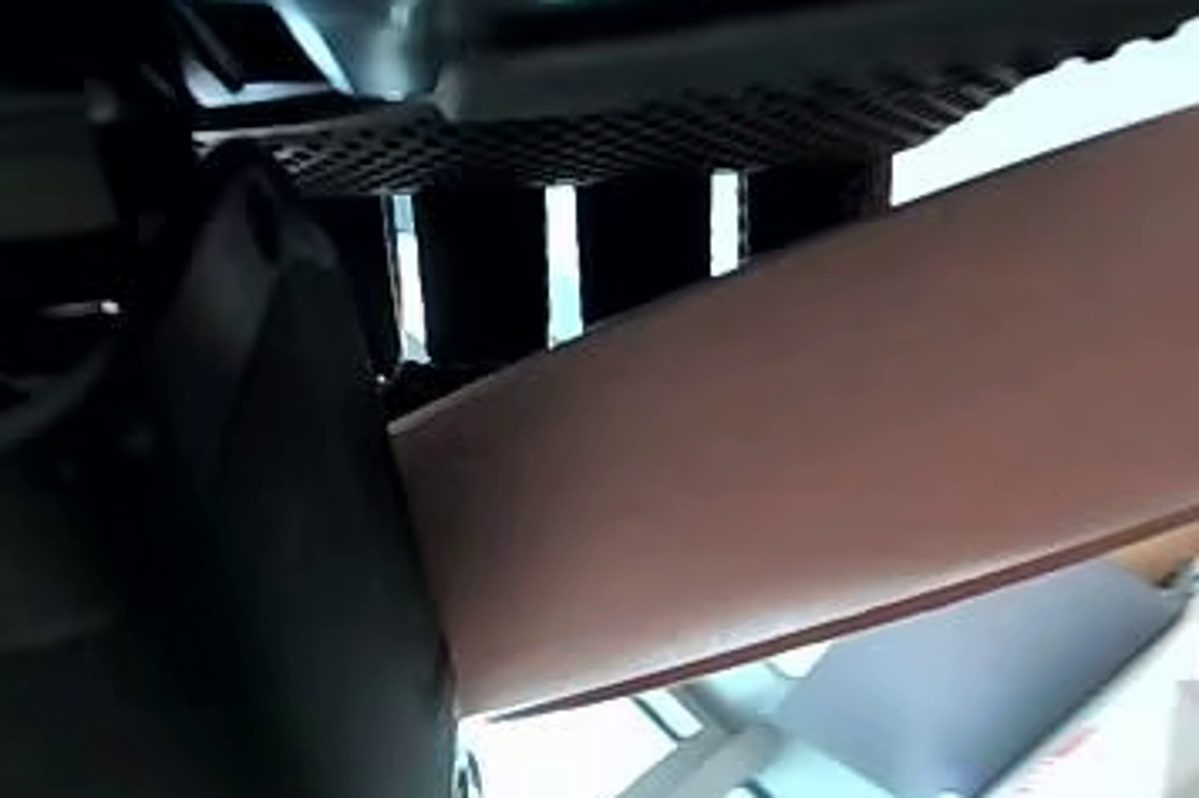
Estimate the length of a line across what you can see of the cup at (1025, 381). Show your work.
Real span ~ 3.4 cm
Opposite edges: (957, 189), (1088, 557)
Span in pixels = sqrt((1088 - 957)**2 + (557 - 189)**2) = 391 px
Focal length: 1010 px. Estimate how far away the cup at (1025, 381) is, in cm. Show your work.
Distance = focal length * real span / span in pixels = 1010 * 3.4 / 391 = 8.8 cm
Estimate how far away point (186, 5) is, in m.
0.055
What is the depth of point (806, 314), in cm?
8.2
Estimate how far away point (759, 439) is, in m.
0.083
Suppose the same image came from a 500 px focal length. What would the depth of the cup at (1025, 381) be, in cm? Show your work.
Distance = focal length * real span / span in pixels = 500 * 3.4 / 391 = 4.3 cm
